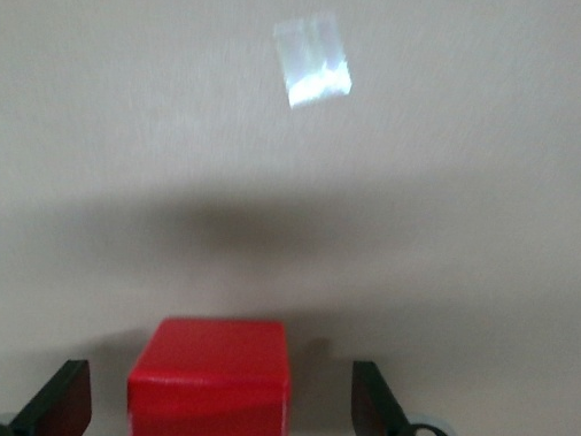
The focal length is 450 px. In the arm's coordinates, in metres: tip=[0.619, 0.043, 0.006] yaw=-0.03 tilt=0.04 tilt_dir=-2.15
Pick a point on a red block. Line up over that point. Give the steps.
Red block: pixel (209, 394)
Spot straight below the gripper: (222, 371)
Offset right in the picture ~ -0.001 m
Offset up in the picture ~ 0.009 m, ignoring height (the point only appears below the landing spot because of the viewpoint)
Picture right, in the arm's axes = (cos(yaw), sin(yaw)) = (cos(-0.03), sin(-0.03)) = (1.000, -0.030)
Picture up, in the arm's axes = (-sin(yaw), cos(yaw)) = (0.030, 1.000)
Move = offset right * picture right + offset up * picture up = -0.001 * (1.000, -0.030) + 0.009 * (0.030, 1.000) = (-0.001, 0.009) m
Target = tip + move = (0.619, 0.043) + (-0.001, 0.009) = (0.618, 0.052) m
Distance to move = sqrt((-0.001)**2 + 0.009**2) = 0.009 m
Lined up before the move (within 0.02 m)? 0.009 < 0.02, so yes
